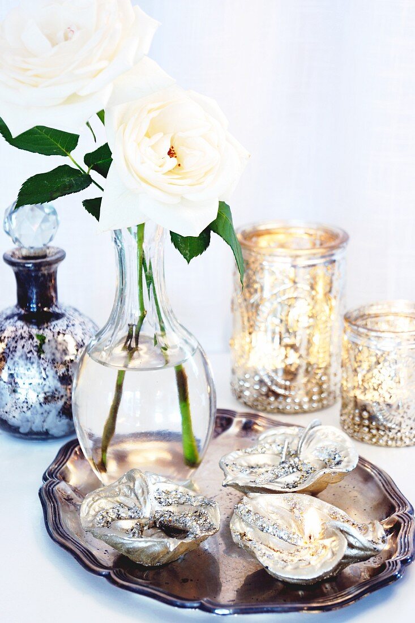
Prompt: Give your best guess for how wide the faceted crystal bottle stopper is.
Response: About 1.9 in

Prompt: Jaw opening for the mercury glass votive holder near [289, 316]?
Response: About 4.3 in

Prompt: Am I right that the clear glass vase near [144, 375] is wider than 6.3 in? Write 1 for yes and 0 for no.
Response: 0

Prompt: Give me the depth of the green flower stem near [131, 354].
Response: About 35.6 in

Prompt: The silver serving tray or the faceted crystal bottle stopper: which one is nearer the camera?
Response: The silver serving tray

Prompt: What is the direct line distance between the green flower stem near [131, 354] and the silver serving tray near [220, 556]?
Response: About 6.9 in

